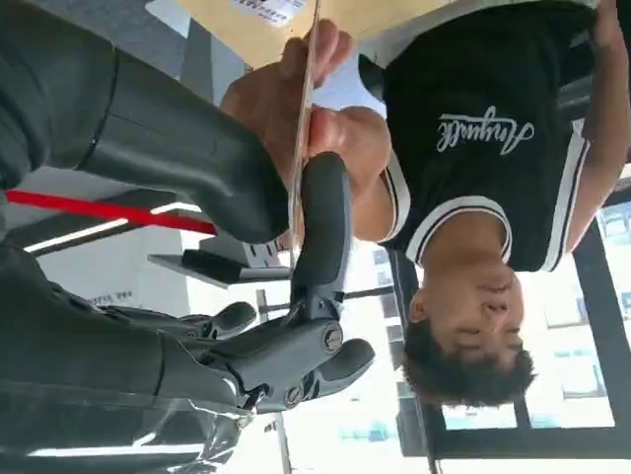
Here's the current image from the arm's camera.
[request] Give me the depth of the point at 458,113. I need it in centimetres. Round it. Leave out the unit.
[reply] 72
[request] If I'm looking through this camera, how far away is the point at 455,159? I need it in centimetres. Round it. Leave out the unit.
[reply] 72
[request] How far away from the viewer does the point at 205,79 sit? I need it in centimetres. Round it. Leave out the unit.
[reply] 143
[request] Roughly how much farther back than the point at 489,148 is the point at 158,278? I need it in centimetres. Round it. Leave out the unit.
[reply] 249
[request] dist the point at 455,159 to the point at 458,113? I need it in centimetres. Round it. Leave out the unit.
[reply] 8
